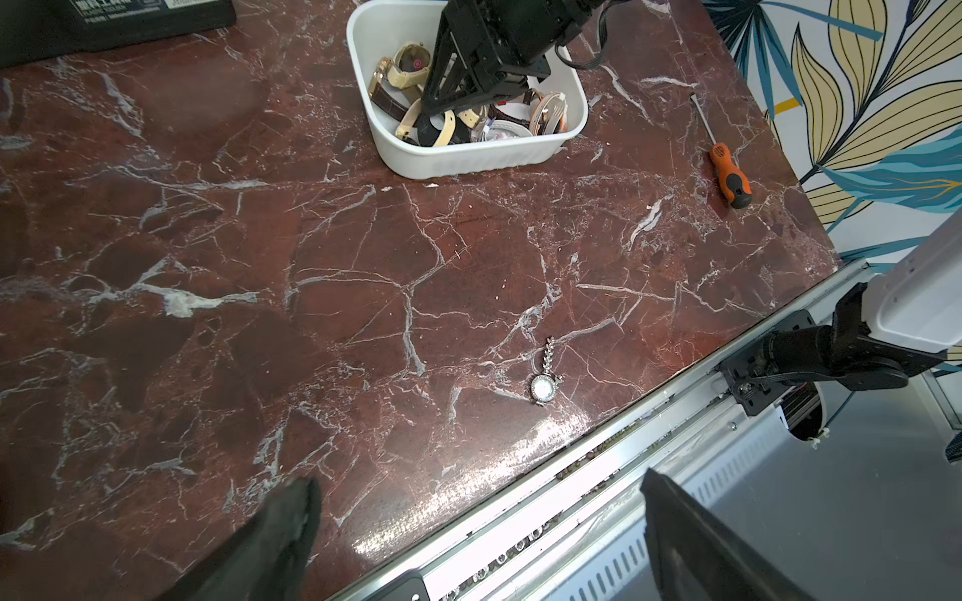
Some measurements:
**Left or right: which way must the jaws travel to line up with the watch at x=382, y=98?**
I'd say left.

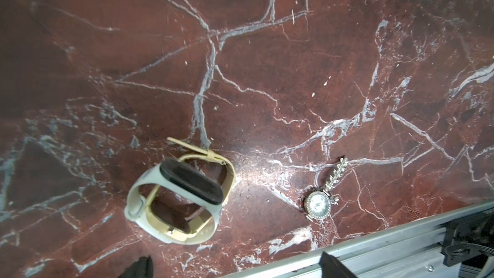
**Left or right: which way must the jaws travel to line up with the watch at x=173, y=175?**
I'd say left.

